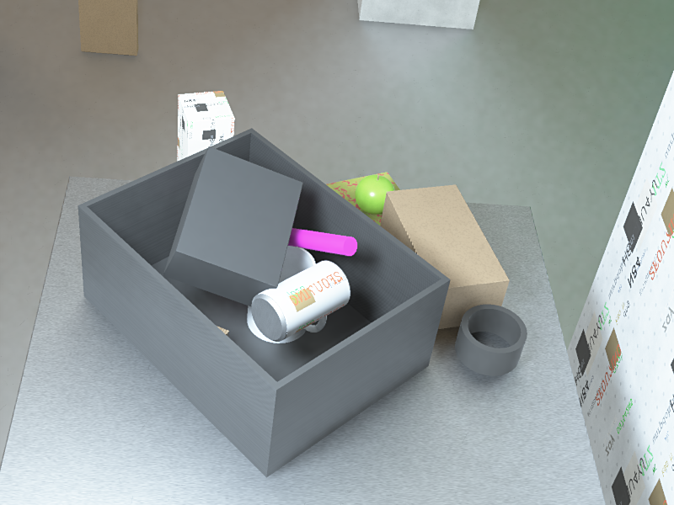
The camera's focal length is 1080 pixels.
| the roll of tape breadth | 0.1 m |
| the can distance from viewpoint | 1.4 m |
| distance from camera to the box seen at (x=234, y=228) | 1.4 m |
